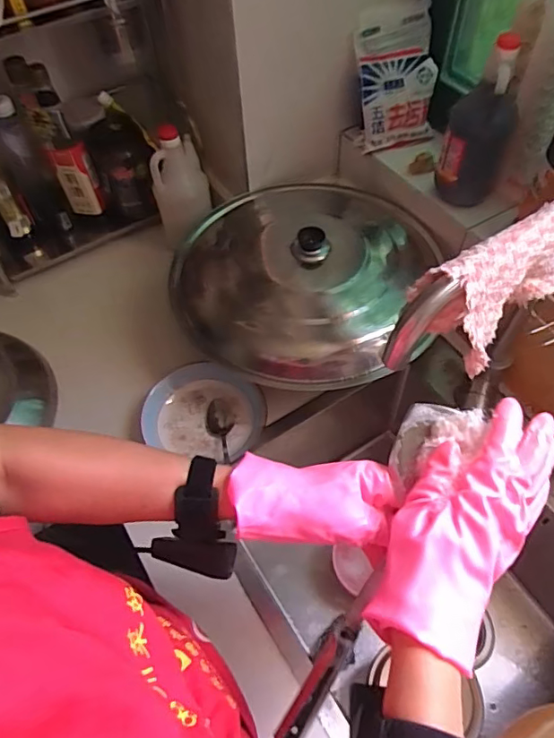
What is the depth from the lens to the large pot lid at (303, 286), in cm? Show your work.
Opposite edges: (172, 263), (439, 263)
Physical size parallel to the image plane ~ 40.2 cm
Apparent size = 439 - 172 = 267 px
Focal length ~ 520 px
Distance from the camera = focal length * physical size / apparent size = 520 * 40.2 / 267 = 78.3 cm
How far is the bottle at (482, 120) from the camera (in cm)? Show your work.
Opposite edges: (513, 32), (452, 206)
Physical size parallel to the image plane ~ 25.1 cm
Apparent size = sqrt((513 - 452)**2 + (206 - 32)**2) = 184 px
Distance from the camera = focal length * physical size / apparent size = 520 * 25.1 / 184 = 70.9 cm
